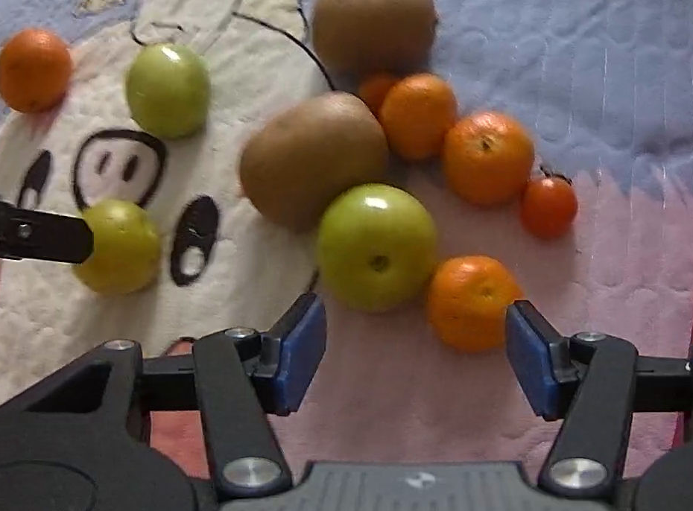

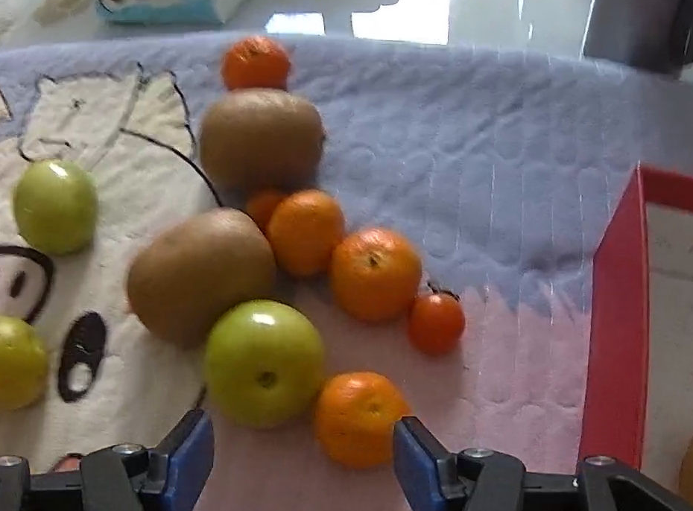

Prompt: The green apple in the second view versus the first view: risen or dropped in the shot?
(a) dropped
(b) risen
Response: a

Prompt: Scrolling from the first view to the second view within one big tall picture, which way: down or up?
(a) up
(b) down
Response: a

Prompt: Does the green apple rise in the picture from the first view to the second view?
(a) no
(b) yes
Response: a

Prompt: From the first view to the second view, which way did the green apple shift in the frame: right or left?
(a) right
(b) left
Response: b

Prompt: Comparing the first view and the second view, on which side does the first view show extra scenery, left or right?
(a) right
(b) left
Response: b

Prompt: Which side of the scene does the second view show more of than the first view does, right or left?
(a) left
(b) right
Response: b

